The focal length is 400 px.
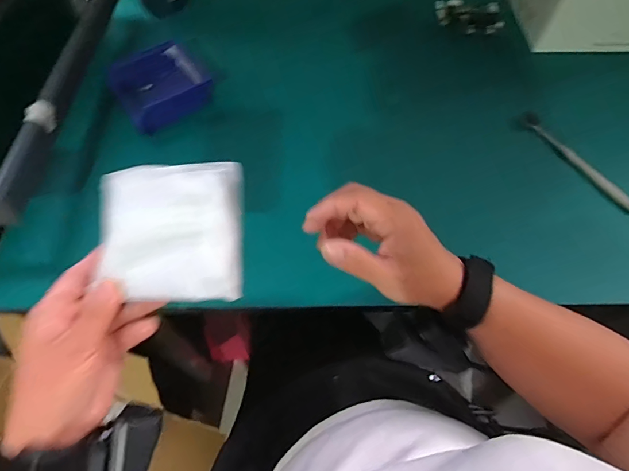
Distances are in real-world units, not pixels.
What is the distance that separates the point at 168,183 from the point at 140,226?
1.44 inches

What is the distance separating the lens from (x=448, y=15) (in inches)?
24.72

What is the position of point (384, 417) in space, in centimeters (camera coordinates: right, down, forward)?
(5.7, 15.0, 34.6)

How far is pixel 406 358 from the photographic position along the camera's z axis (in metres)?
0.33

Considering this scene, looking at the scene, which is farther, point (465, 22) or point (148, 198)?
point (465, 22)

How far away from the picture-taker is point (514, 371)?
1.056 feet

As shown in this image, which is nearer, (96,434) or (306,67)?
(96,434)

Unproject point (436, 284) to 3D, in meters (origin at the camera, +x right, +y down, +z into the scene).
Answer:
(0.087, 0.035, 0.297)

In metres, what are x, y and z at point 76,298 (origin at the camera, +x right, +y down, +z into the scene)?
(-0.166, 0.043, 0.276)

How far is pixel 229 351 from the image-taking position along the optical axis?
3.492ft

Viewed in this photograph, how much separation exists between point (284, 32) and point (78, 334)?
604mm

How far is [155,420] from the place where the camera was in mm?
289

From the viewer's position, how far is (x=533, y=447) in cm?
25.7

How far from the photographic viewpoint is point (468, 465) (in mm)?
252

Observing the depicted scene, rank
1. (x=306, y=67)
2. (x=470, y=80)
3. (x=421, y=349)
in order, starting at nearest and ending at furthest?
(x=421, y=349), (x=470, y=80), (x=306, y=67)

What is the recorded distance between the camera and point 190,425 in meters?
0.63

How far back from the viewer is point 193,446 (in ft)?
2.04

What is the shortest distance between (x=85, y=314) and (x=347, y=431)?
22.1 cm

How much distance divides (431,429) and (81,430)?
253 millimetres

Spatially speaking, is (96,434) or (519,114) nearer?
(96,434)

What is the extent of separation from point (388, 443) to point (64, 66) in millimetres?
504

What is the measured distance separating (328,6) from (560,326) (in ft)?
1.87

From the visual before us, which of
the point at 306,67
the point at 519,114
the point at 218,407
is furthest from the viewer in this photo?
the point at 218,407
